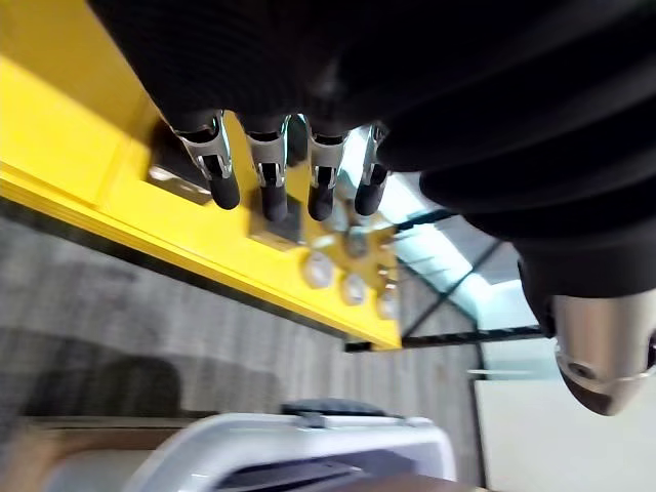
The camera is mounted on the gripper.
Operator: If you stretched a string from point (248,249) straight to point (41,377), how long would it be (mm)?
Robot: 362 millimeters.
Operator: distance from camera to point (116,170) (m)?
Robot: 0.416 meters.
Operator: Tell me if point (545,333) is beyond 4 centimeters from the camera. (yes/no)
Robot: Yes.
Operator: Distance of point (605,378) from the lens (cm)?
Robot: 9.6 centimeters.
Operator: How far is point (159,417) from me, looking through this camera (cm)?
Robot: 58.0 centimeters.
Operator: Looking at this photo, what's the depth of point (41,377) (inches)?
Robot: 18.5 inches.
